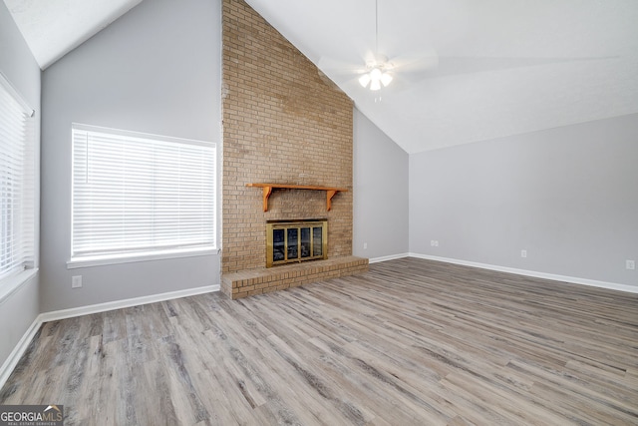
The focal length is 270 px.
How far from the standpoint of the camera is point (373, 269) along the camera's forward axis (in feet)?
16.5

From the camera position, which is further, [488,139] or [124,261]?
[488,139]

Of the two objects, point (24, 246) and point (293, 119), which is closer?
point (24, 246)

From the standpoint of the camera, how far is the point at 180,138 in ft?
11.4

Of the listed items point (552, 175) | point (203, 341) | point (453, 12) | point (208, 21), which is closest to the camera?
point (203, 341)

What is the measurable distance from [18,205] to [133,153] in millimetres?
1130

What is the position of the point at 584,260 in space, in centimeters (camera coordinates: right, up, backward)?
(399, -72, -408)

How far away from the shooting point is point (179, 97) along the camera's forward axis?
3.45 m

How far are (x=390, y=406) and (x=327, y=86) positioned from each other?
188 inches

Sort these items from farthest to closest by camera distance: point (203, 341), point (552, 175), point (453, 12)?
point (552, 175) → point (453, 12) → point (203, 341)

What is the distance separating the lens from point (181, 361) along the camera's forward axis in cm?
203

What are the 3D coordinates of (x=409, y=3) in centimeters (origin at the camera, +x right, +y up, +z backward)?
(105, 243, -316)

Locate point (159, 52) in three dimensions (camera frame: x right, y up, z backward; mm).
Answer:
(-1939, 1957, -3312)

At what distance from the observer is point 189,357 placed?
208cm

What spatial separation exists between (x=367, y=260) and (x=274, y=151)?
8.13 feet

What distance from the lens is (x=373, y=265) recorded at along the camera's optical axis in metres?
5.35

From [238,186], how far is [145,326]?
6.64ft

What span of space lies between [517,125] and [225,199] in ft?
15.9

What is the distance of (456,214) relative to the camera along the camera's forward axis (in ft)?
18.4

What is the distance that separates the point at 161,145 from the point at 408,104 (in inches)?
158

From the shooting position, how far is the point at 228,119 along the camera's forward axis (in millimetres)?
3789

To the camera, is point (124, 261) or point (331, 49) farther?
point (331, 49)

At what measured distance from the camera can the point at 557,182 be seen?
432cm
